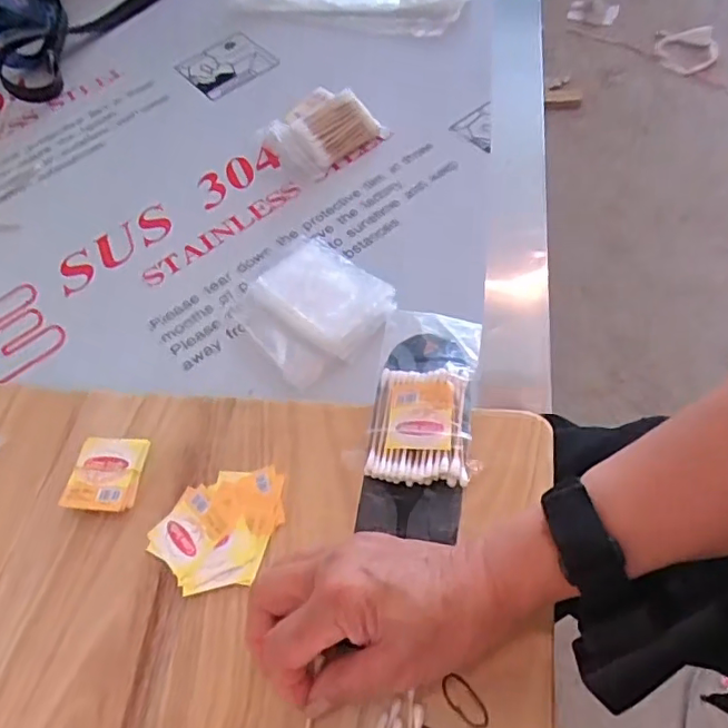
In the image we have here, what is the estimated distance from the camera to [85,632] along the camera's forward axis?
1.184ft

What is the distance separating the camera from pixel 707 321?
38.21 inches

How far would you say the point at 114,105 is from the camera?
2.333ft

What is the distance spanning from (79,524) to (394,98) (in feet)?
2.251

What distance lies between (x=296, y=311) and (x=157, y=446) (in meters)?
0.155

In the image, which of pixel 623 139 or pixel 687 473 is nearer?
pixel 687 473

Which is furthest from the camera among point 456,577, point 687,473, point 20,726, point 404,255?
point 404,255

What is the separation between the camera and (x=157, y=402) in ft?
1.421

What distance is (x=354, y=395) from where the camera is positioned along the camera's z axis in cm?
50.1

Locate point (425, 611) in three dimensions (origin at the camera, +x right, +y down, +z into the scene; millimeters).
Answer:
(28, 112, 282)

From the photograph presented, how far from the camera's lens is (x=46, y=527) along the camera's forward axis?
1.328 ft

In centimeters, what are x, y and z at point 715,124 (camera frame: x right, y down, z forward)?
(69.1, -47.2, 118.6)

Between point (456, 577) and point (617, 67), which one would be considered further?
point (617, 67)

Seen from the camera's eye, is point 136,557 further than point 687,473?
Yes

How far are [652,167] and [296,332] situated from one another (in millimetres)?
947

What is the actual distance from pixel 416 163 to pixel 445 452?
1.103 feet

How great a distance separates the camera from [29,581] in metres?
0.389

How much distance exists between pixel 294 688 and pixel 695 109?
1342mm

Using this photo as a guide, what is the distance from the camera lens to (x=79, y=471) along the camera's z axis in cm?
40.5

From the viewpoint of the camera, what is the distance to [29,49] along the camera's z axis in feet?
2.472

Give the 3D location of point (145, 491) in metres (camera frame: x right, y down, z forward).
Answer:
(-0.135, 0.079, 0.401)

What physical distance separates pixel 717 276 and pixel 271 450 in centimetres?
91.7

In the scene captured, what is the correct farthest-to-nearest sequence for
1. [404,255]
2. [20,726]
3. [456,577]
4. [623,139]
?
1. [623,139]
2. [404,255]
3. [20,726]
4. [456,577]
